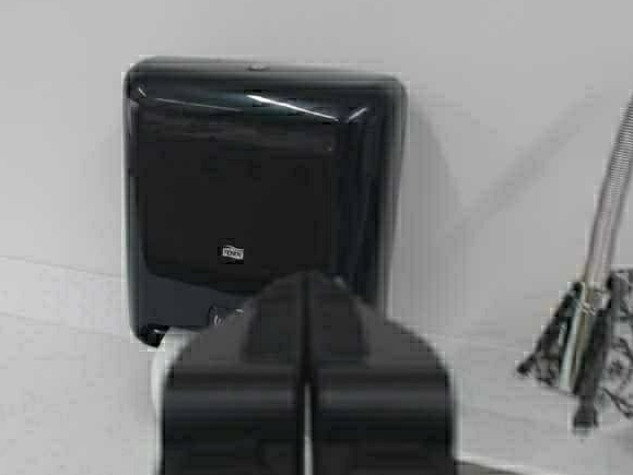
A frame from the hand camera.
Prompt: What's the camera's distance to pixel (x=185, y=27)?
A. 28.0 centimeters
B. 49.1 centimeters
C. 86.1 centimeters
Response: C. 86.1 centimeters

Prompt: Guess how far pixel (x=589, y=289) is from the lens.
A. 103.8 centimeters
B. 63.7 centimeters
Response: B. 63.7 centimeters

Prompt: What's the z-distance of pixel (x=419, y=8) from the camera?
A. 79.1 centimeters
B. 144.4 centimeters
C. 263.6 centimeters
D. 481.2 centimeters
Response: A. 79.1 centimeters

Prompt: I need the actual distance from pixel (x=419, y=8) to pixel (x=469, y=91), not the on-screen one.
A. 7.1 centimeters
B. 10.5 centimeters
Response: B. 10.5 centimeters

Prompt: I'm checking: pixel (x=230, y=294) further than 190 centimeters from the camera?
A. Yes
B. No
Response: B. No

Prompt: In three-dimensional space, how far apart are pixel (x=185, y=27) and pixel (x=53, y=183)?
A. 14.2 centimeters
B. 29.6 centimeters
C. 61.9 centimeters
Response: B. 29.6 centimeters

